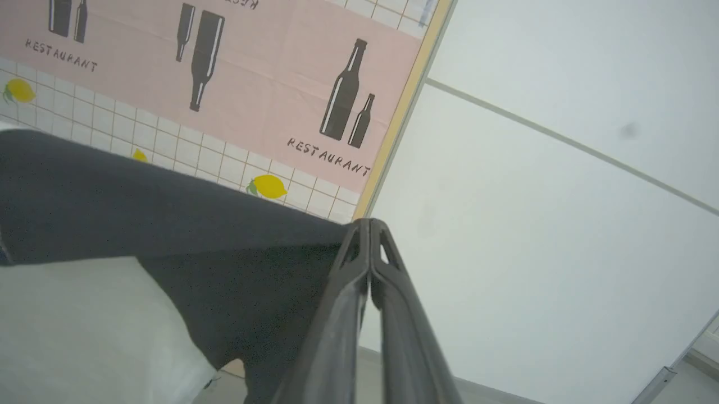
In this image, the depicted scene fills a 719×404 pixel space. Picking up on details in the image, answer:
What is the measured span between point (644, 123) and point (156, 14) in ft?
3.188

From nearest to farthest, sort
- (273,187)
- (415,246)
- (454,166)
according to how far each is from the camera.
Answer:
(273,187) < (454,166) < (415,246)

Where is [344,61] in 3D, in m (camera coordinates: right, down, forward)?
(-0.025, -0.238, 0.467)

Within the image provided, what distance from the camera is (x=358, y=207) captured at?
53.1cm

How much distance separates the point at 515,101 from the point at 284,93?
455 mm

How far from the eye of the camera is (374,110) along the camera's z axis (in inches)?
19.08

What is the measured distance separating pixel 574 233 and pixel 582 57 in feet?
1.315

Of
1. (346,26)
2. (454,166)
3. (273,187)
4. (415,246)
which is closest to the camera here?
(346,26)

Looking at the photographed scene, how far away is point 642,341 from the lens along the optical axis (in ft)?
2.449

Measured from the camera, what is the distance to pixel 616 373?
0.781 meters

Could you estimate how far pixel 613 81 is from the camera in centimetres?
53.5

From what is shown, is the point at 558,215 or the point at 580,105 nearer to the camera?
the point at 580,105

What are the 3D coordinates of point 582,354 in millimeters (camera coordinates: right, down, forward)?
(643, 443, 770)

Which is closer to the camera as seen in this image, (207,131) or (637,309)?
(207,131)

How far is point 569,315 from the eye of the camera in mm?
738

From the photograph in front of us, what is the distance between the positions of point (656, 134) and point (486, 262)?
455 millimetres

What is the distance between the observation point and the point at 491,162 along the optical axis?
61.2 cm

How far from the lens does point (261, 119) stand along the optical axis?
1.646ft

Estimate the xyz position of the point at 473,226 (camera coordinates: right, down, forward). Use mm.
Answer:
(283, 62, 683)

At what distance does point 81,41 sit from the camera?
48.4 centimetres

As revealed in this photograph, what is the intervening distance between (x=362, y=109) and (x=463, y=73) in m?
0.232

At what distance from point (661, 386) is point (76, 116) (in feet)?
5.553

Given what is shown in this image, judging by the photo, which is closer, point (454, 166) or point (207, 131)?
point (207, 131)
